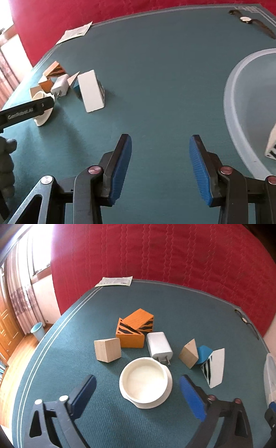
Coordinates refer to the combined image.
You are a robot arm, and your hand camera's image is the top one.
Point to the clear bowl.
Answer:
(244, 80)

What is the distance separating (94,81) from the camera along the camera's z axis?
23.9 cm

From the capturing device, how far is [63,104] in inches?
10.99

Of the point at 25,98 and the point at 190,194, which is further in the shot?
the point at 25,98

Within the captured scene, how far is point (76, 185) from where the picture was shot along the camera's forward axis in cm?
6.9

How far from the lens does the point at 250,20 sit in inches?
11.20

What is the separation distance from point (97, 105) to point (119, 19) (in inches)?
16.86

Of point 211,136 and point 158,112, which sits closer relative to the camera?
point 211,136

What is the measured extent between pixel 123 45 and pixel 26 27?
29.55 inches

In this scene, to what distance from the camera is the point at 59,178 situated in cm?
18.0

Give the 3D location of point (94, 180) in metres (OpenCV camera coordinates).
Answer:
(-0.022, 0.033, 0.074)

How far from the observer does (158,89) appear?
23.2cm

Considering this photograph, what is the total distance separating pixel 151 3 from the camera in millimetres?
495

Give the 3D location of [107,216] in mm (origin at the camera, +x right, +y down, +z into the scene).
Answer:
(-33, 103, 138)

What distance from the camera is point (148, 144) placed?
0.591 feet

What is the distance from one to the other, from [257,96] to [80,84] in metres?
0.250

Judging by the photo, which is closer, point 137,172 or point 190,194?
point 190,194

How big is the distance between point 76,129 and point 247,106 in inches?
8.99
